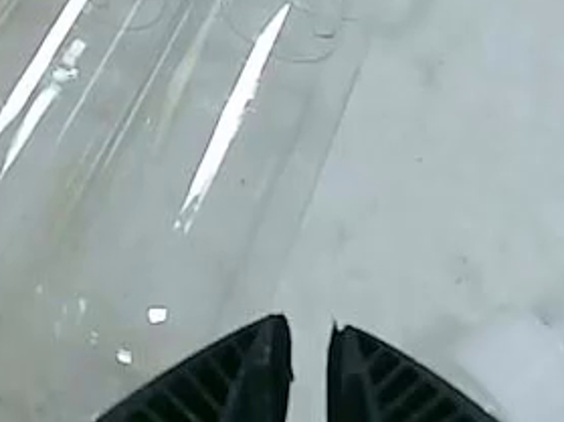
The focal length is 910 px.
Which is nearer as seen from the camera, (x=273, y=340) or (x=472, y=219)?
(x=273, y=340)

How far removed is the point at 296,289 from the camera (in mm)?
191

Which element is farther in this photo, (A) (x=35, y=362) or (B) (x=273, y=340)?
(A) (x=35, y=362)

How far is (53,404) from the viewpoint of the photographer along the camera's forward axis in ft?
0.608

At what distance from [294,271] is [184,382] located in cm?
7.4

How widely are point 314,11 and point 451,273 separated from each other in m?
0.079

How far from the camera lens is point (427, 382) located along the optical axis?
4.70 inches

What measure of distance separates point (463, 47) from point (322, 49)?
35 millimetres

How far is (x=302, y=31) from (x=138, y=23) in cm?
4.1

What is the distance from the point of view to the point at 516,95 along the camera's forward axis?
212mm

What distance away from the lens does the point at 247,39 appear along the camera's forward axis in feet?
0.735

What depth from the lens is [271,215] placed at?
0.200 metres

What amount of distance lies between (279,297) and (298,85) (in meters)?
0.055

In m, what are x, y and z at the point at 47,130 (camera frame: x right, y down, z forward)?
(-0.054, -0.019, 0.215)

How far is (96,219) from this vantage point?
204 mm

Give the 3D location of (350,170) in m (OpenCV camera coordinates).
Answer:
(0.015, -0.009, 0.204)

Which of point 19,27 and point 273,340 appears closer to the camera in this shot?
point 273,340

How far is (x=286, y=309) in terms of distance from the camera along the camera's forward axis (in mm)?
189

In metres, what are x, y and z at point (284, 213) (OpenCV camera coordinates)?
(0.000, 0.000, 0.201)

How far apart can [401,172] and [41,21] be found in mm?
97

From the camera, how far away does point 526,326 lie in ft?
0.564
